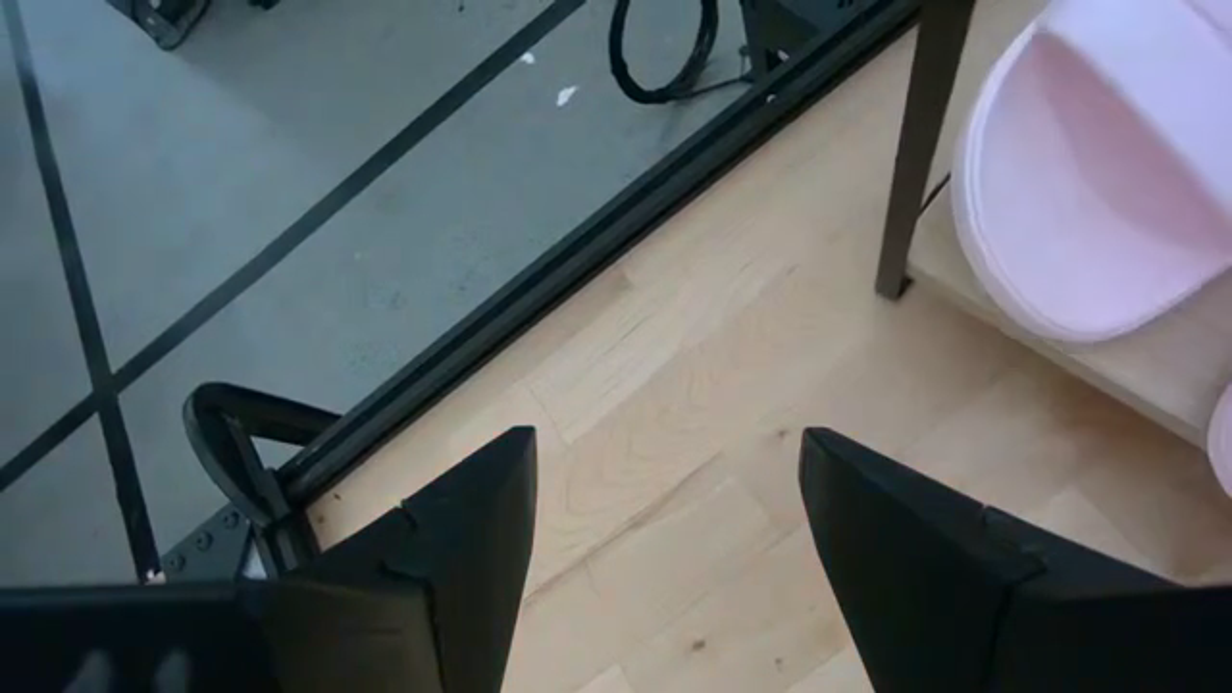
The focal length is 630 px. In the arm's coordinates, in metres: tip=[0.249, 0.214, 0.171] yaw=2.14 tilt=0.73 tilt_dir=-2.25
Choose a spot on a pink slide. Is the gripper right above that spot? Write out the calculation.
Pink slide: at (1092, 166)
Going straight down, the gripper lands at: (756, 527)
Gap right in the image ≈ 0.116 m
Gap up in the image ≈ 0.100 m
Image right, in the arm's axes = (cos(yaw), sin(yaw)) = (cos(2.14), sin(2.14)) = (-0.539, 0.842)
Image up, in the arm's axes = (-sin(yaw), cos(yaw)) = (-0.842, -0.539)
Move = gap right · image right + gap up · image up = 0.116 · (-0.539, 0.842) + 0.100 · (-0.842, -0.539) = (-0.147, 0.044) m
Target = tip + move = (0.249, 0.214) + (-0.147, 0.044) = (0.102, 0.258) m
Distance to move = √((-0.147)² + 0.044²) = 0.153 m
Lined up (within 0.02 m)? 0.153 ≥ 0.02, so no
